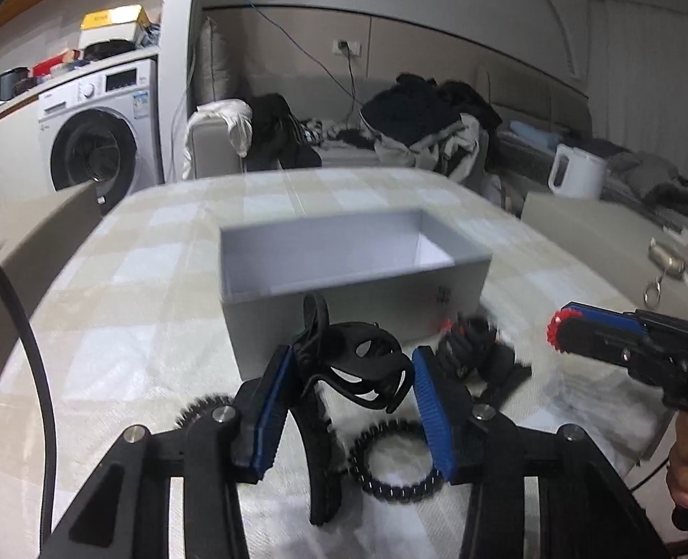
A string stretched from the point at [151, 44] to the point at [285, 278] would measure 140.1 cm.
Checking the point at [308, 38] against the point at [531, 499], the one with less depth is the point at [531, 499].
A string stretched from the point at [531, 499] to the point at [308, 38] would measure 204.0 cm.
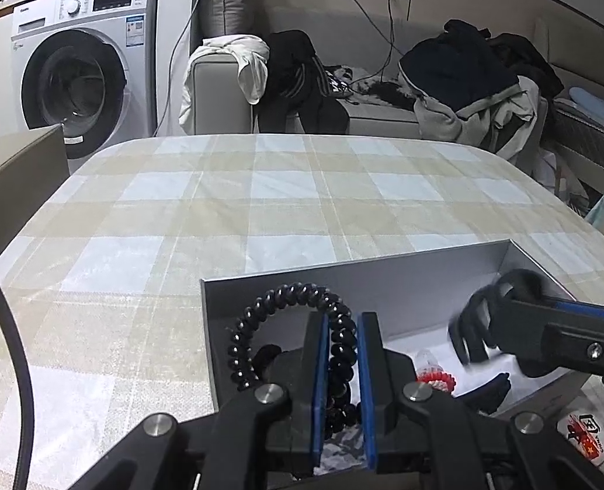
A string stretched from the point at [100, 385] to the point at [161, 1] would measure 126.1 cm.
Checking the point at [374, 447] against the point at [175, 38], the one with less depth is the point at [374, 447].
A string stretched from the point at [175, 38] to the point at [120, 180] would measure 93.4 cm.
